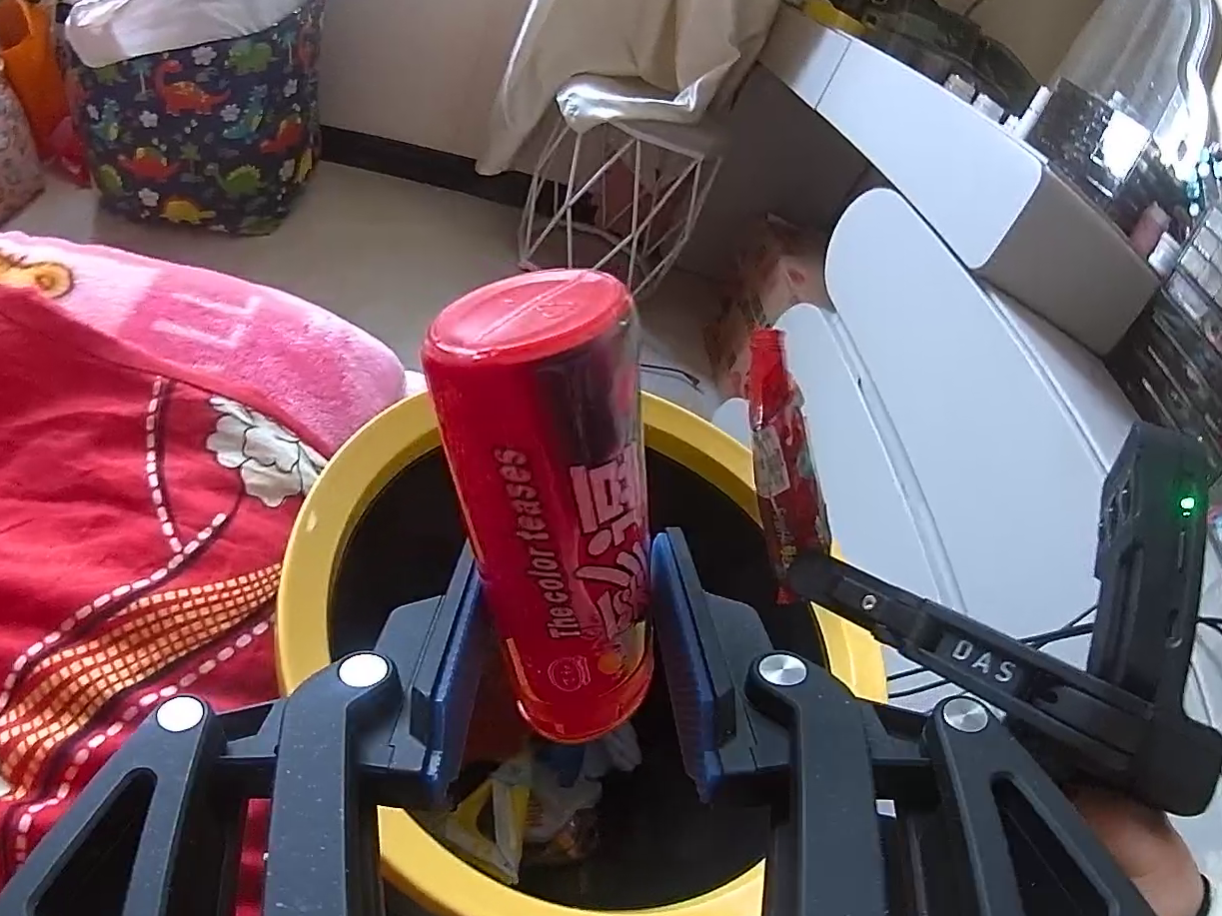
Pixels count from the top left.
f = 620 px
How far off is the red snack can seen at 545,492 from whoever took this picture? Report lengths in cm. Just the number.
8.6
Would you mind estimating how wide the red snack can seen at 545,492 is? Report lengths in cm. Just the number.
2.9
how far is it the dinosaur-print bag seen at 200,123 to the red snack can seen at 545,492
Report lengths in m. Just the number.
1.128
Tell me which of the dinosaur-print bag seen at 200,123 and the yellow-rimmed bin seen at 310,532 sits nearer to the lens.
yellow-rimmed bin
